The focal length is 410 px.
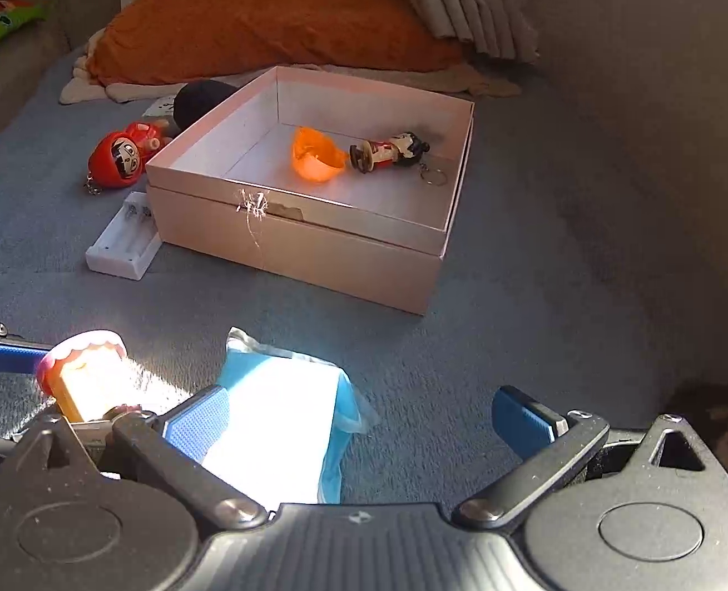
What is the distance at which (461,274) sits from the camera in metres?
0.286

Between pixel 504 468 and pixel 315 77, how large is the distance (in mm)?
354

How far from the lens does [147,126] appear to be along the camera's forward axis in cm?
32.7

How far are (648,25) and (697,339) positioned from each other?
0.349m

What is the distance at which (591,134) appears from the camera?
18.01 inches

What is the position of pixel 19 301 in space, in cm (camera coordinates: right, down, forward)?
(-25.5, 0.5, 22.9)

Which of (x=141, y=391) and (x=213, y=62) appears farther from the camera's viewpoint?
(x=213, y=62)

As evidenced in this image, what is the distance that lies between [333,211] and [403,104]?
0.617ft

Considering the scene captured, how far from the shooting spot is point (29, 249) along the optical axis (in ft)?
0.854

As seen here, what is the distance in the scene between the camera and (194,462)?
0.069m

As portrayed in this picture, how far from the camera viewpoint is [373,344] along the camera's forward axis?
0.792ft

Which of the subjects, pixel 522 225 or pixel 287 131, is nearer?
pixel 522 225

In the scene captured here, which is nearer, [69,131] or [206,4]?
[69,131]

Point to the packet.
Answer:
(277, 415)

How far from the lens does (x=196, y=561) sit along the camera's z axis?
0.143ft

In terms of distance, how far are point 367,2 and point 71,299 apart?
576 mm

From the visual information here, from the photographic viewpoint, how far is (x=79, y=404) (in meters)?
0.146

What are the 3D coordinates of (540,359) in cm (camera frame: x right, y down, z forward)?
(11.1, 4.0, 24.3)
